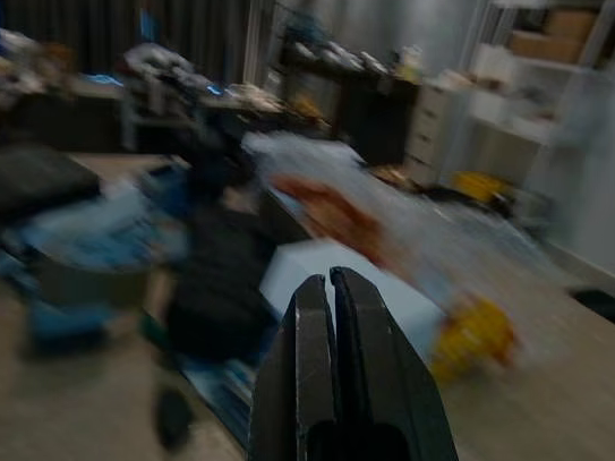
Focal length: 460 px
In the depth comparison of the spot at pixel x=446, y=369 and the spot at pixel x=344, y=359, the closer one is the spot at pixel x=344, y=359.
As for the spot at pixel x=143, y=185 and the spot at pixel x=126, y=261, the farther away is the spot at pixel x=143, y=185.
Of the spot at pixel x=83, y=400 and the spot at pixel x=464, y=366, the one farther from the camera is the spot at pixel x=464, y=366.
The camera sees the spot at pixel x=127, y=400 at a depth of 26.9 centimeters.
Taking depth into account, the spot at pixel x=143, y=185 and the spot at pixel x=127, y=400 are 26.1 centimeters apart.
